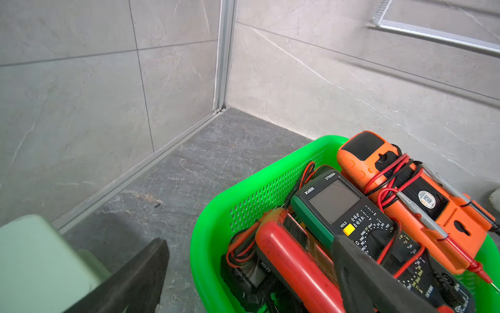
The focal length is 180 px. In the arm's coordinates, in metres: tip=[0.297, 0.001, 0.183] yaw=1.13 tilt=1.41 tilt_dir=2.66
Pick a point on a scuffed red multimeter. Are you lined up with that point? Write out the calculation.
Scuffed red multimeter: pixel (297, 261)
Going straight down, the gripper lands at: (229, 300)
Gap right in the picture ≈ 0.057 m
Gap up in the picture ≈ 0.025 m
Picture right, in the arm's axes = (cos(yaw), sin(yaw)) = (cos(1.13), sin(1.13)) = (0.427, 0.904)
Picture up, in the arm's axes = (-sin(yaw), cos(yaw)) = (-0.904, 0.427)
Move = gap right × picture right + gap up × picture up = 0.057 × (0.427, 0.904) + 0.025 × (-0.904, 0.427) = (0.002, 0.062) m
New position = tip + move = (0.297, 0.001) + (0.002, 0.062) = (0.299, 0.063) m
Length of the move = √(0.002² + 0.062²) = 0.062 m
Lined up (within 0.02 m)? 0.062 ≥ 0.02, so no
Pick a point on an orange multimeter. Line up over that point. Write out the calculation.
Orange multimeter: pixel (365, 155)
Going straight down, the gripper lands at: (229, 300)
Gap right in the picture ≈ 0.167 m
Gap up in the picture ≈ 0.142 m
Picture right, in the arm's axes = (cos(yaw), sin(yaw)) = (cos(1.13), sin(1.13)) = (0.427, 0.904)
Picture up, in the arm's axes = (-sin(yaw), cos(yaw)) = (-0.904, 0.427)
Move = gap right × picture right + gap up × picture up = 0.167 × (0.427, 0.904) + 0.142 × (-0.904, 0.427) = (-0.057, 0.212) m
New position = tip + move = (0.297, 0.001) + (-0.057, 0.212) = (0.240, 0.213) m
Length of the move = √((-0.057)² + 0.212²) = 0.220 m
Lined up before the move (within 0.02 m)? 0.220 ≥ 0.02, so no
